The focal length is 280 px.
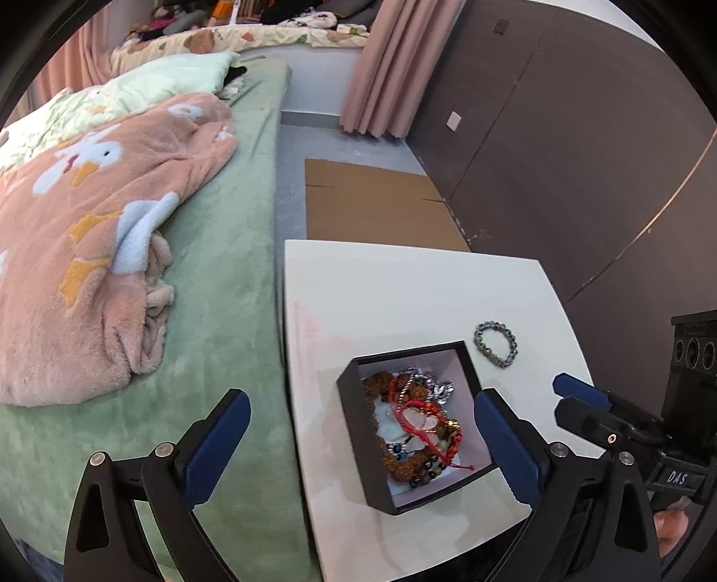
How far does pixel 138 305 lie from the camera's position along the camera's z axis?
0.622 feet

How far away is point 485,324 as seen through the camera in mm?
318

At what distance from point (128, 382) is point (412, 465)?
25.5 centimetres

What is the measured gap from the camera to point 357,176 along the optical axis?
1.244 metres

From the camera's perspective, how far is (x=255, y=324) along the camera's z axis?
9.94 inches

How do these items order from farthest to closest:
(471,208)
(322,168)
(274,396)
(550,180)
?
(322,168) > (471,208) > (550,180) > (274,396)

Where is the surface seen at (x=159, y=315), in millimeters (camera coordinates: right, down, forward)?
(-191, 19, 216)

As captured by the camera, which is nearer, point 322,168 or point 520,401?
point 520,401

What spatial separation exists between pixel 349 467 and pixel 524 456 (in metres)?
0.174

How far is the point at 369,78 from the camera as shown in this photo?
3.736ft

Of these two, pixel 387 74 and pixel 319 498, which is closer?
pixel 319 498

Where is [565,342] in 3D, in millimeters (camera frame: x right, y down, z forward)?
(328, 74, 344)

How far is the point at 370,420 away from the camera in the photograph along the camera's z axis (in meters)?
0.167

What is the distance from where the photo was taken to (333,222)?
1.019m

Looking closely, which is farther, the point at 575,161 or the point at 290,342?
the point at 575,161

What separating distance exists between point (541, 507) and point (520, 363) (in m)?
0.311

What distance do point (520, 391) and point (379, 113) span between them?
156.4 centimetres

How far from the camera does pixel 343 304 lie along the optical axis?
285 mm

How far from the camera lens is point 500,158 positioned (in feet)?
2.982

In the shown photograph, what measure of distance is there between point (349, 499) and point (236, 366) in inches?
5.87

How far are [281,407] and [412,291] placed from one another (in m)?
0.193

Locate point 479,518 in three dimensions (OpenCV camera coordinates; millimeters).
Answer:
(118, 217, 181)

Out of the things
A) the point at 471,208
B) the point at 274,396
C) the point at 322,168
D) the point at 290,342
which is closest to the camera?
the point at 274,396
